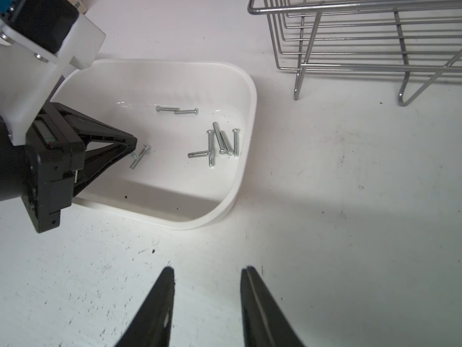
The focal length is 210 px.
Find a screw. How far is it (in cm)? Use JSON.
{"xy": [134, 164], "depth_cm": 27.0}
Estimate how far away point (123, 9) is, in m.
0.48
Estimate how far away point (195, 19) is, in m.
0.41
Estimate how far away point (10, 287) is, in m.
0.23
